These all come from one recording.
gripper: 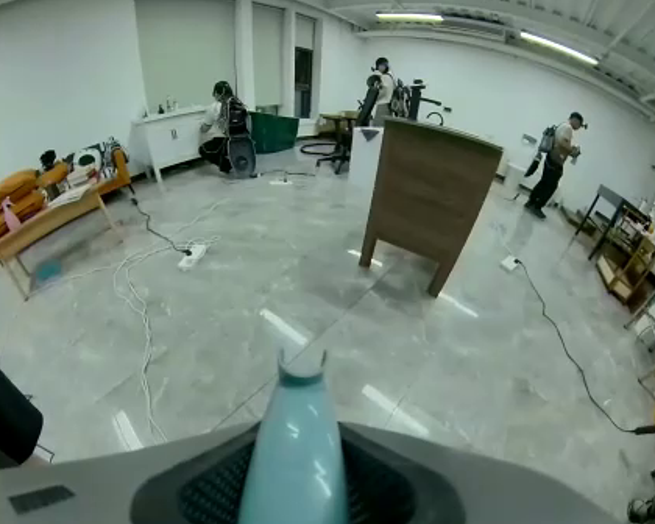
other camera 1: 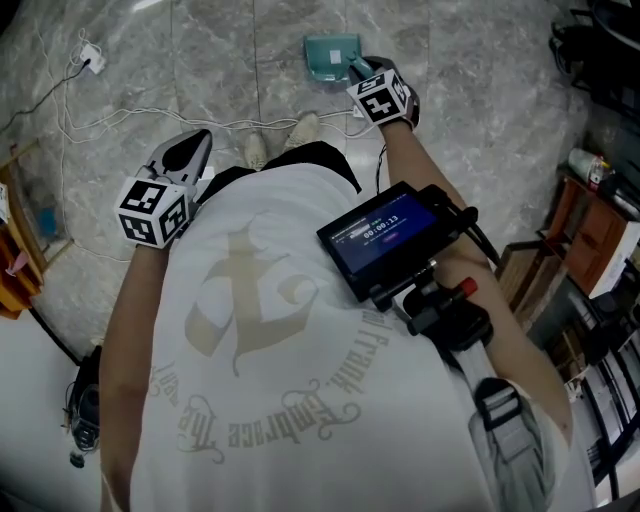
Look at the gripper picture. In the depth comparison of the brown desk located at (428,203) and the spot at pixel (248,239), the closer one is the brown desk located at (428,203).
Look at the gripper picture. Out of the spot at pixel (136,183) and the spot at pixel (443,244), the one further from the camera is the spot at pixel (136,183).
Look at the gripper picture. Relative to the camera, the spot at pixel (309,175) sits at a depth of 2.68 metres.
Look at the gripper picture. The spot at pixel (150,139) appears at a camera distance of 2.23 metres.
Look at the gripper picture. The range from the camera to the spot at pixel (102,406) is 0.53 metres.
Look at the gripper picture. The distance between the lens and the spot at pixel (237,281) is 1.14 metres.
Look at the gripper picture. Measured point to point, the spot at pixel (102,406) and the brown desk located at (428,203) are 1.51 metres apart.
